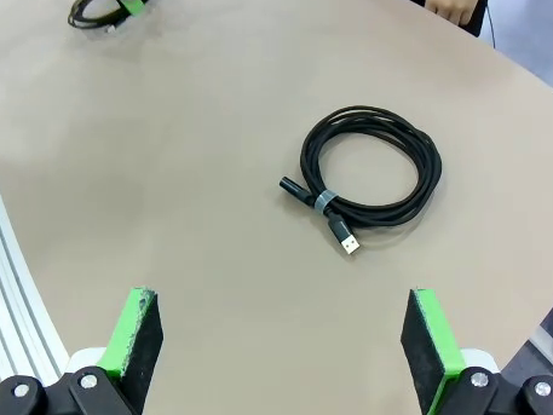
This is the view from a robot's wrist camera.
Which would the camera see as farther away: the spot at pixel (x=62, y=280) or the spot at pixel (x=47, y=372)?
spot at pixel (x=47, y=372)
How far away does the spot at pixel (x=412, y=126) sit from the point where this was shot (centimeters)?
41.7
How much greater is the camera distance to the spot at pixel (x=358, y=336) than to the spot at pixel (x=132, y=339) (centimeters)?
22.2
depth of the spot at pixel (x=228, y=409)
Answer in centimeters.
30.8
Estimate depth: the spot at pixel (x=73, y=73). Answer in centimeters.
55.7
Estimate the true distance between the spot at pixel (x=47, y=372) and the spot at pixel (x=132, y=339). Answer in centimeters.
48.1
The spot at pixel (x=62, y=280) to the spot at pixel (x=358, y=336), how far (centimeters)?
27.8
